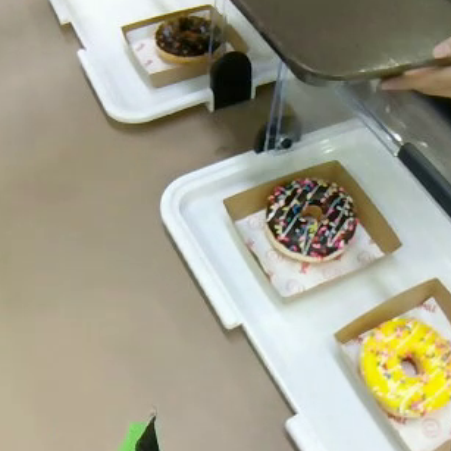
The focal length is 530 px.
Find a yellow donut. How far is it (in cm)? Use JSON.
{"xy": [403, 340], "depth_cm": 46.7}
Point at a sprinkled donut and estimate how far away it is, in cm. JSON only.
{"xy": [312, 222], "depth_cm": 52.6}
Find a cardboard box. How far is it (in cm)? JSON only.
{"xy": [157, 72], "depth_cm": 62.5}
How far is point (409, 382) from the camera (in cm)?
45.2
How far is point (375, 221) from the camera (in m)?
0.545
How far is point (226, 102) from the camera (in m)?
0.636
